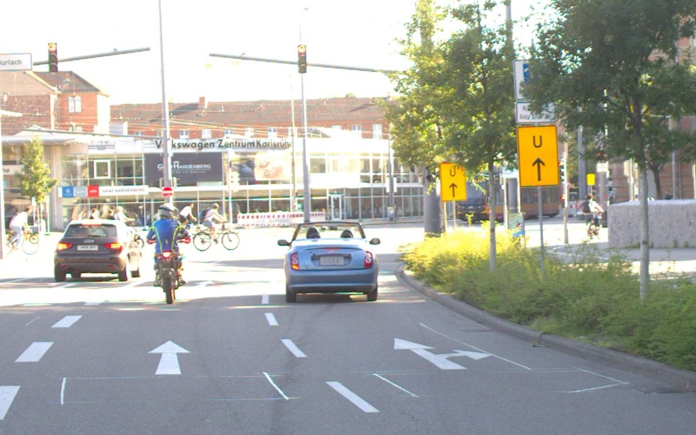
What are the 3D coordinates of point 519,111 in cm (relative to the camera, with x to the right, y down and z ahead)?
(303, -186, 3259)

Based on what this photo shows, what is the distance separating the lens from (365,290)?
1274 inches

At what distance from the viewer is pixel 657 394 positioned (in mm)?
16068

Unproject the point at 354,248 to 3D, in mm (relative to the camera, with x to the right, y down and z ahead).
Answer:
(108, 531, 31971)

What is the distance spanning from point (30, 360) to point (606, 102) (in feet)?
23.0

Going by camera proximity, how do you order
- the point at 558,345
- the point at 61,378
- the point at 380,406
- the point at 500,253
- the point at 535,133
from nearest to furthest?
1. the point at 380,406
2. the point at 61,378
3. the point at 558,345
4. the point at 535,133
5. the point at 500,253

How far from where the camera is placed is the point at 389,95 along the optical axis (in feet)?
148

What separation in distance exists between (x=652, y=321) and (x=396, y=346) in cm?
386

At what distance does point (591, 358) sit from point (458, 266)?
48.7 feet

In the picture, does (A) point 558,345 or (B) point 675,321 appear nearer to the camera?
(B) point 675,321

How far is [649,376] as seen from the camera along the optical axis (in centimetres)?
1777

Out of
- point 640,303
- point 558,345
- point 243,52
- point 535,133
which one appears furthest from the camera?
point 243,52

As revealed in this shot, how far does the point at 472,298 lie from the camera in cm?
3065

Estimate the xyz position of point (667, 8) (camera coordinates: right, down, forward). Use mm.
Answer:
(3383, -2199, 19550)

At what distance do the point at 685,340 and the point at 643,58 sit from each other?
3931 millimetres

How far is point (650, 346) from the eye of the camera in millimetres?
18776

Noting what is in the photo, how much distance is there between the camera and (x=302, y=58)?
51.9 metres

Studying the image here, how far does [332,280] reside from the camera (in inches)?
1257

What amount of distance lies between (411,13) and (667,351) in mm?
25950

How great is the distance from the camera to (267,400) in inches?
622

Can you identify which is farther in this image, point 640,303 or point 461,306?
point 461,306

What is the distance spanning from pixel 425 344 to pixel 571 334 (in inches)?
69.9
